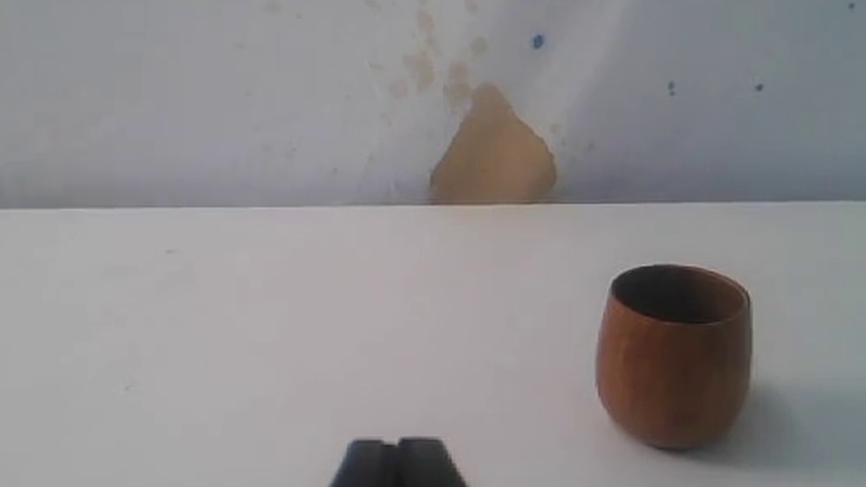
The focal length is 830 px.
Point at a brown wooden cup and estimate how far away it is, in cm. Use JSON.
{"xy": [671, 353], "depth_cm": 37.3}
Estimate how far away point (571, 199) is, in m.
0.77
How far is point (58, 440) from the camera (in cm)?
42.7
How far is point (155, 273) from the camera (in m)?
0.61
